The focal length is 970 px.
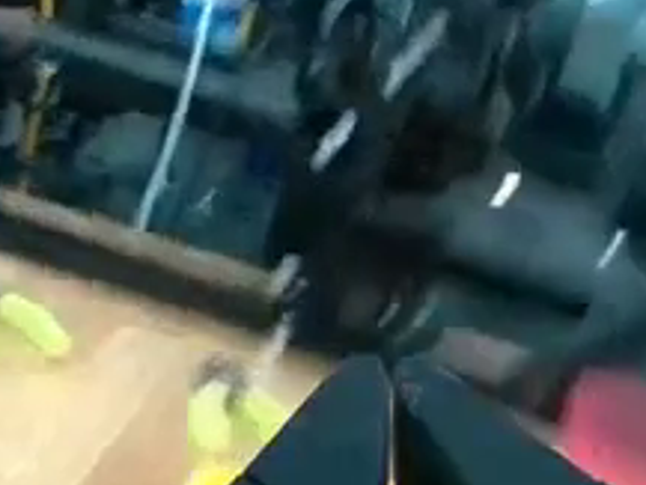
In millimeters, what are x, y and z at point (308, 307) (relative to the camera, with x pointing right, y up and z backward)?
(-13, -54, -793)

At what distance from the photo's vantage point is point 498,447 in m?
0.081

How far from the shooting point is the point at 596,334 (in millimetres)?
785

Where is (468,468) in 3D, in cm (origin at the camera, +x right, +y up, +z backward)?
(1.2, -1.8, -7.7)

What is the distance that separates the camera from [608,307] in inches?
43.80

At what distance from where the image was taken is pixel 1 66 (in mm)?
2224

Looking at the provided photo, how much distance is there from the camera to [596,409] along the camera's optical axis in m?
0.728

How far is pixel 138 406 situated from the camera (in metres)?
0.591

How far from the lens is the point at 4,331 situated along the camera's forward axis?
0.630m

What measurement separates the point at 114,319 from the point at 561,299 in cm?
59.4

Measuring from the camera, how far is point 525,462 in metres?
0.078

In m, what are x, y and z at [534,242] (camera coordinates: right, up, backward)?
(0.254, 0.000, -1.174)

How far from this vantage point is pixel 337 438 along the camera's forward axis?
0.082m
